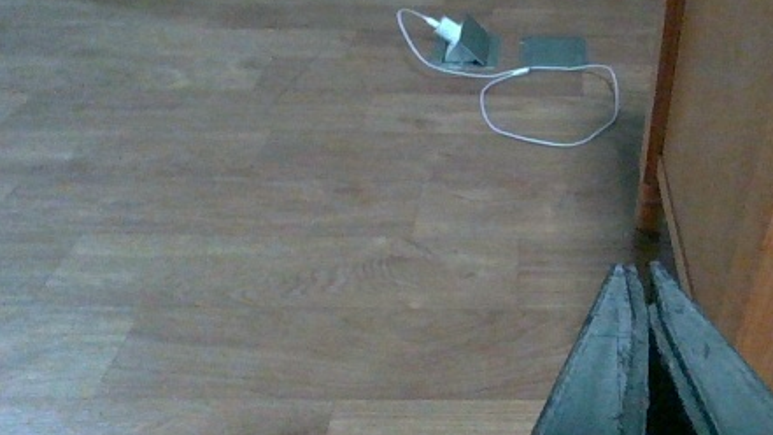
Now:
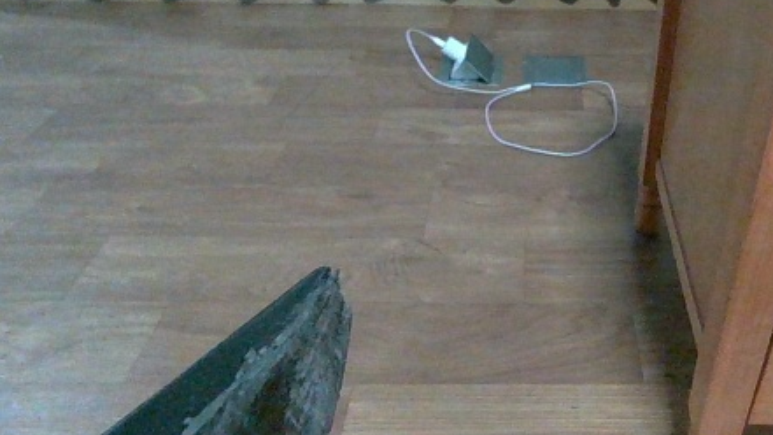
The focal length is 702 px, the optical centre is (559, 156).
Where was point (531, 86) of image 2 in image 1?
[529, 70]
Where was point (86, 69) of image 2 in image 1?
[64, 51]
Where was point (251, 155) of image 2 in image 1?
[233, 145]
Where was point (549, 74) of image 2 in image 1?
[548, 56]
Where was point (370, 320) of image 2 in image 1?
[355, 327]
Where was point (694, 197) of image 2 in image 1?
[699, 209]
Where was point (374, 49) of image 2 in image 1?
[365, 30]
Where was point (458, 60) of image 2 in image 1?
[452, 41]
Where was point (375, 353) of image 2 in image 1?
[359, 364]
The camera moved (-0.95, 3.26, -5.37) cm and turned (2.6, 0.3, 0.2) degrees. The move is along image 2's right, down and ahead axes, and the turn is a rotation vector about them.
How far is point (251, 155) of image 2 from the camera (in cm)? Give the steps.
In image 1: (233, 145)
Lens distortion: small
With the camera's turn undone = (233, 145) rotated by (-2.6, -0.3, -0.2) degrees = (228, 178)
Shift in x = 228 − 251 = -23 px
Pixels from centre = 228 − 559 = -331 px
Depth = (focal length × move right − pixels from centre × move ahead) / shift = (702 × (-0.95) − (-331) × (-5.37)) / (-23) = (-666.9 − 1777.47) / (-23) = -2444.37 / (-23) = 106.3 cm
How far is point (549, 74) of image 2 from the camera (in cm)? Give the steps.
In image 1: (548, 56)
Lens distortion: small
With the camera's turn undone = (548, 56) rotated by (-2.6, -0.3, -0.2) degrees = (544, 88)
Shift in y = 88 − 74 = 14 px
Pixels from centre = 88 − 156 = -68 px
Depth = (focal length × move down − pixels from centre × move ahead) / shift = (702 × 3.26 − (-68) × (-5.37)) / 14 = (2288.52 − 365.16) / 14 = 1923.36 / 14 = 137.4 cm
